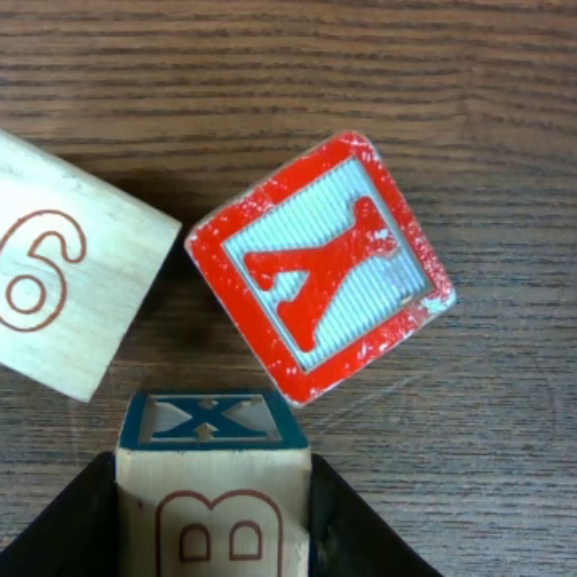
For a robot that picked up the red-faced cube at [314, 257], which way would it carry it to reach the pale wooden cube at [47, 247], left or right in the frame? left
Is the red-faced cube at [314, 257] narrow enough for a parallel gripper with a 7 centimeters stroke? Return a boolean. true
